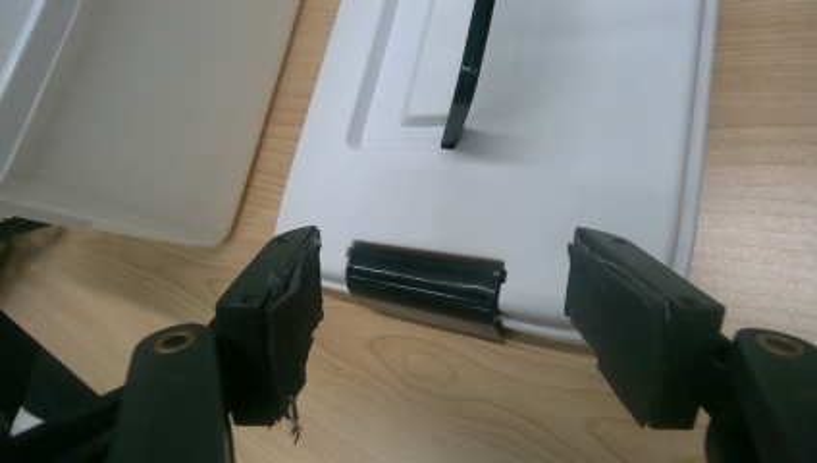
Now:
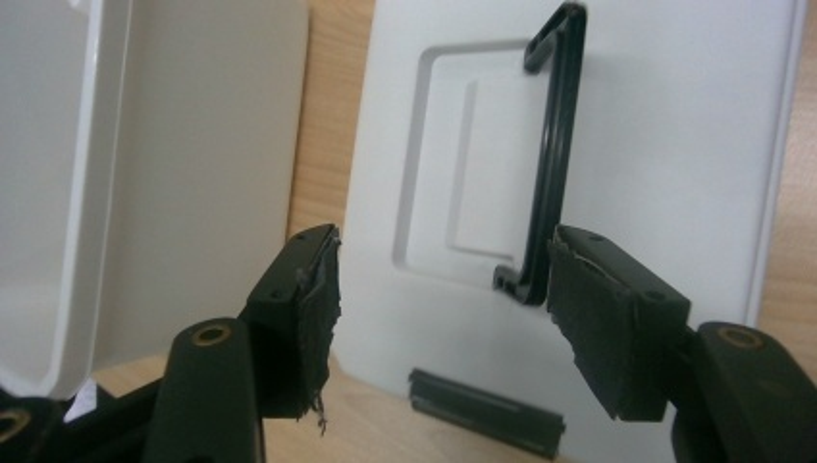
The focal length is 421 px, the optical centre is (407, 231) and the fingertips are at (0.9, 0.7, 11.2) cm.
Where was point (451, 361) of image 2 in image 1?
[391, 227]
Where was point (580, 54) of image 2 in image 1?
out of view
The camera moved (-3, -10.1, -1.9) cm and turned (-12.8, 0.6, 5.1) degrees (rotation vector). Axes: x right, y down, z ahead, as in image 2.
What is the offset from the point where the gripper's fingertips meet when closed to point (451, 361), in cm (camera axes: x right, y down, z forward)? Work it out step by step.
Match in image 1: (391, 227)
Lens distortion: small
With the camera's turn undone = (391, 227) rotated by (12.8, -0.6, -5.1) degrees = (381, 133)
Disparity in y = 133 - 361 = -228 px
Pixels from centre = 133 - 231 = -98 px
Depth = (focal length · move down - pixels from centre · move ahead) / disparity = (421 · (-10.1) - (-98) · (-1.9)) / (-228) = (-4252.1 - 186.2) / (-228) = -4438.3 / (-228) = 19.5 cm
Right of the camera = (x - centre x) · depth / focal length = (451 - 407) · 19.5 / 421 = 2.0 cm
Down from the camera = (y - centre y) · depth / focal length = (361 - 231) · 19.5 / 421 = 6.0 cm
Offset = (right, down, depth) - fingertips = (2.0, 6.0, 19.5) - (0.9, 0.7, 11.2) = (1.1, 5.3, 8.3) cm
Would the fingertips close on that exact spot? no
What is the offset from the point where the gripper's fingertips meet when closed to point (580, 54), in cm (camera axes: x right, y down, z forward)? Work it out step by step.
Match in image 1: out of view, so can't triangulate
Depth ≈ 13.7 cm
Right of the camera = (x - centre x) · depth / focal length = (580 - 407) · 13.7 / 421 = 5.6 cm
Down from the camera = (y - centre y) · depth / focal length = (54 - 231) · 13.7 / 421 = -5.8 cm
Offset = (right, down, depth) - fingertips = (5.6, -5.8, 13.7) - (0.9, 0.7, 11.2) = (4.7, -6.5, 2.5) cm
Would the fingertips close on that exact spot? no
